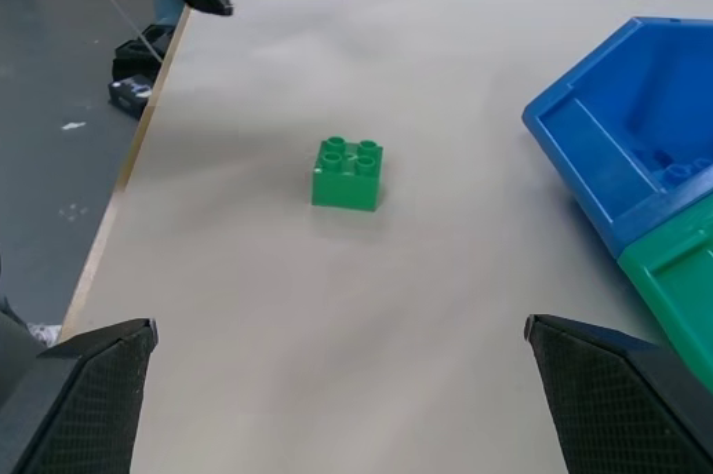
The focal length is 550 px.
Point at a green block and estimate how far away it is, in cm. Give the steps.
Pixel: (346, 167)
Edges: (315, 169), (379, 176)
Apparent size = sqrt((379 - 315)^2 + (176 - 169)^2) = 64 px
Real size ≈ 3.0 cm
Depth = focal length * real size / apparent size = 550 * 3.0 / 64 = 25.8 cm
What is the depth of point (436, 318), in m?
0.221
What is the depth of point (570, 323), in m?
0.091
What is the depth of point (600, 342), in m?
0.080
